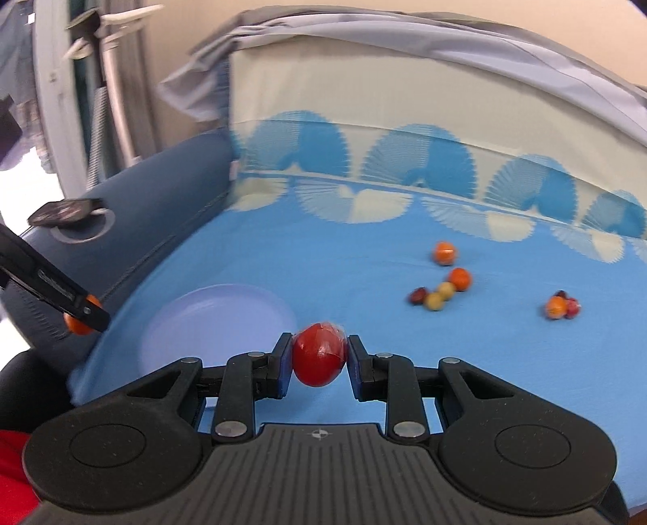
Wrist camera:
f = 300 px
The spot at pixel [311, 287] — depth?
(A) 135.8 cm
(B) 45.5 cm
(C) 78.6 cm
(B)
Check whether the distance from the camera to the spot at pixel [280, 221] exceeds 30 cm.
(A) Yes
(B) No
(A)
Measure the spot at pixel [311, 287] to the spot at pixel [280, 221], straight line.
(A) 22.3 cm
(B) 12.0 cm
(A)
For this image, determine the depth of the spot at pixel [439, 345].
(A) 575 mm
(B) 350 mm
(B)
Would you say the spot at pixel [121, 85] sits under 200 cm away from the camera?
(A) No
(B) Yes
(B)
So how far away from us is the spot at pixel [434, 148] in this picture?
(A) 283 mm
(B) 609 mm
(B)
